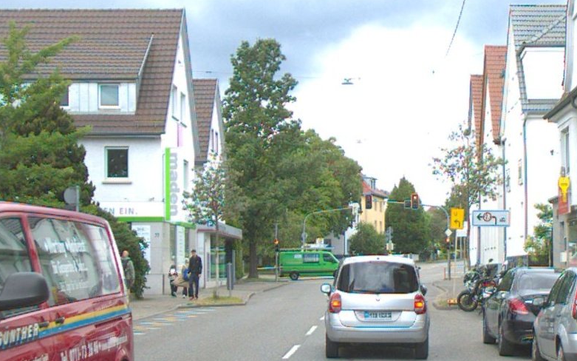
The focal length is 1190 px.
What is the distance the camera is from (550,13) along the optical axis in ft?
178

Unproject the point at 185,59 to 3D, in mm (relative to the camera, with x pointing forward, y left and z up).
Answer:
(59523, 4933, 5588)

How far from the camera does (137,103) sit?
53.7 metres

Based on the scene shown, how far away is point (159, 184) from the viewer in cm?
5294

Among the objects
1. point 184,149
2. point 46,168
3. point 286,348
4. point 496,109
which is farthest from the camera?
point 496,109

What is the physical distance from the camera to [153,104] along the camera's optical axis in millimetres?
53893

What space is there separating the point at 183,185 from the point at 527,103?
15.4 metres

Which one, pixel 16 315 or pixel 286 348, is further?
pixel 286 348

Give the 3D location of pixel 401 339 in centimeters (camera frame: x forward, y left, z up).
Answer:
(1798, -171, -229)

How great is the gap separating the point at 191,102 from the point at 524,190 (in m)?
18.4

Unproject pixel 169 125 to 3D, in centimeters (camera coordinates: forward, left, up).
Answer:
(5490, 531, 235)

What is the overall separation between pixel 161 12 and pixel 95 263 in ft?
163

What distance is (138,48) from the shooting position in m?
56.3

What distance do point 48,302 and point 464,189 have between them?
33213 millimetres

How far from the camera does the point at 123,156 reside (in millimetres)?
57920

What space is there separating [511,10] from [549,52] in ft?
16.9

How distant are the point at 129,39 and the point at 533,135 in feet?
64.2

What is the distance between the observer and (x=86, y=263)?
9274mm

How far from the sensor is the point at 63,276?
7.49m

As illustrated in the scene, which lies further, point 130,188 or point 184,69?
point 184,69

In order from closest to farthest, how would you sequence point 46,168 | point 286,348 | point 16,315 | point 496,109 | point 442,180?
point 16,315, point 286,348, point 442,180, point 46,168, point 496,109

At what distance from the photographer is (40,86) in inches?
1886

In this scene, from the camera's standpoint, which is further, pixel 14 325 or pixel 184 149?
pixel 184 149
